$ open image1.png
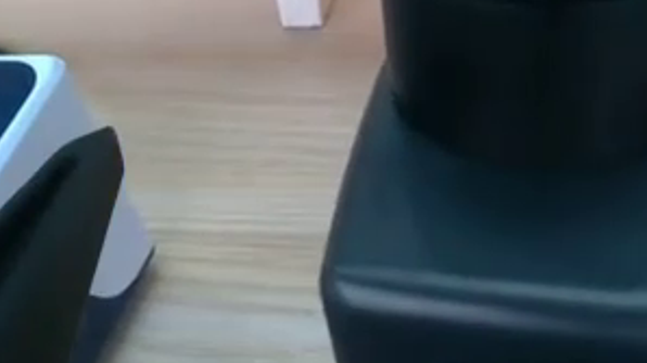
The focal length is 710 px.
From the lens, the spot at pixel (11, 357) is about 80 millimetres away.
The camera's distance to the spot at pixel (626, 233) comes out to 60 millimetres.
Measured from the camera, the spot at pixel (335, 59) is 284 millimetres away.
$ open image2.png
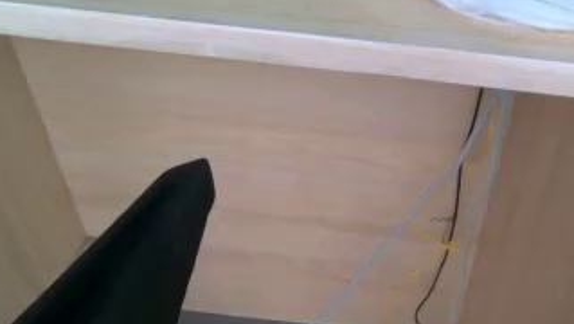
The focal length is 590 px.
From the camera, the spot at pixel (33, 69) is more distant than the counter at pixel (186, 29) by 701 millimetres.
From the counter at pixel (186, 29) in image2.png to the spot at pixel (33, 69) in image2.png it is 779 millimetres.
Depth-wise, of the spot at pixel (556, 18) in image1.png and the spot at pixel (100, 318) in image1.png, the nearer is the spot at pixel (556, 18) in image1.png.
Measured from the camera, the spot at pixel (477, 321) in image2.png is 897 millimetres away.
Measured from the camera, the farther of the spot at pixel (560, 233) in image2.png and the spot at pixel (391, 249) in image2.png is the spot at pixel (391, 249) in image2.png.
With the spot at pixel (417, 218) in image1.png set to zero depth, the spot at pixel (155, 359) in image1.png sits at 129 millimetres.
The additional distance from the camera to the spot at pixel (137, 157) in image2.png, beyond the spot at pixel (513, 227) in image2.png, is 353 millimetres.
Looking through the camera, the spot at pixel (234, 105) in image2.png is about 952 millimetres away.
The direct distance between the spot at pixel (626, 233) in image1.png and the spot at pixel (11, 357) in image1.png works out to 66 millimetres.
